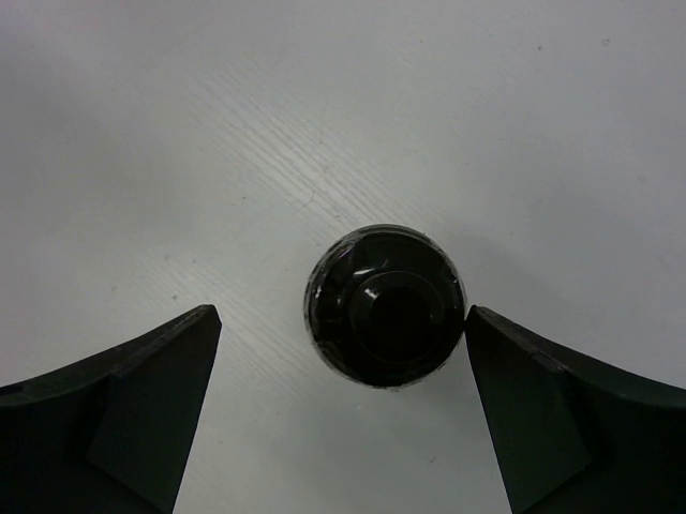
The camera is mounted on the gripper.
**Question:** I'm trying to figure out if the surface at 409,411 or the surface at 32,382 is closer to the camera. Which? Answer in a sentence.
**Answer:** Of the surface at 409,411 and the surface at 32,382, nearest the camera position is the surface at 32,382.

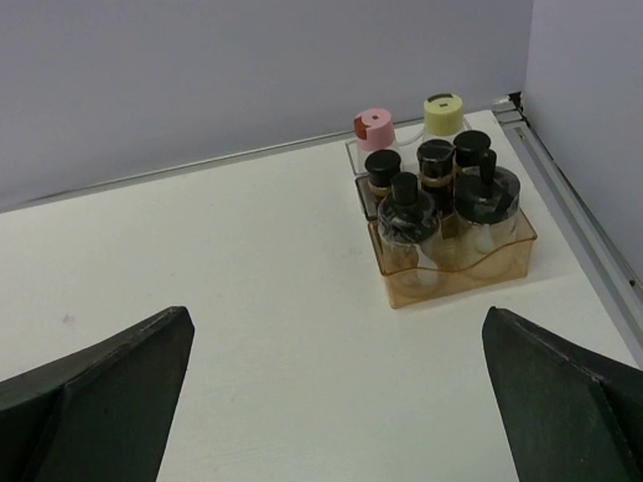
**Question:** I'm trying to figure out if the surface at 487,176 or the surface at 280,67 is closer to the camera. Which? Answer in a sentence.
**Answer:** Of the surface at 487,176 and the surface at 280,67, nearest the camera position is the surface at 487,176.

